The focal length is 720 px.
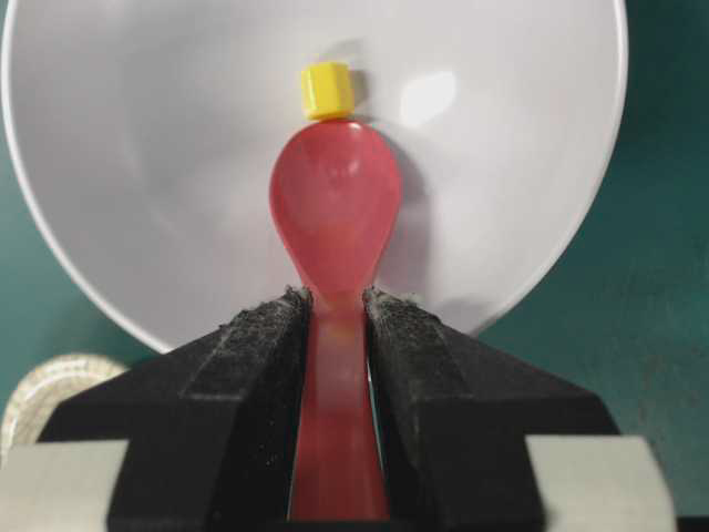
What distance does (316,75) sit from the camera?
207 mm

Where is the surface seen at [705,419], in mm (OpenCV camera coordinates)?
(113, 46, 229)

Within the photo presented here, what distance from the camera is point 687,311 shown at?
8.93 inches

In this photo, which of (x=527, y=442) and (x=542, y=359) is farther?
(x=542, y=359)

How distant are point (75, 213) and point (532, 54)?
12.6cm

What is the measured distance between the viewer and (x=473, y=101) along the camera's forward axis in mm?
203

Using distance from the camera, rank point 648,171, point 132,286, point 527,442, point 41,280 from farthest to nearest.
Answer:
point 41,280 → point 648,171 → point 132,286 → point 527,442

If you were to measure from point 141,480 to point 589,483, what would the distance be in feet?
0.15

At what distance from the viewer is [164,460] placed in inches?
2.92

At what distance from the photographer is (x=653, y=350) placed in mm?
230

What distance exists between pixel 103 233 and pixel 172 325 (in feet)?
0.11

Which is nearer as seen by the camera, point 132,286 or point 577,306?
point 132,286

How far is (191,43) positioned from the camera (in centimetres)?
21.8

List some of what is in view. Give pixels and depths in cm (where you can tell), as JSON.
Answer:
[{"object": "yellow hexagonal prism block", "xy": [328, 89], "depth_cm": 20.7}, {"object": "glossy pink-red spoon", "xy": [334, 212]}]

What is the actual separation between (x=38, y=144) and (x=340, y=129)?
8.2cm

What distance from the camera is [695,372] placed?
0.23 meters

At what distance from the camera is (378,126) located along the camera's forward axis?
0.715 ft

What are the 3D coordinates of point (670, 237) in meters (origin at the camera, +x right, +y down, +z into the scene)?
(0.100, -0.012, 0.225)
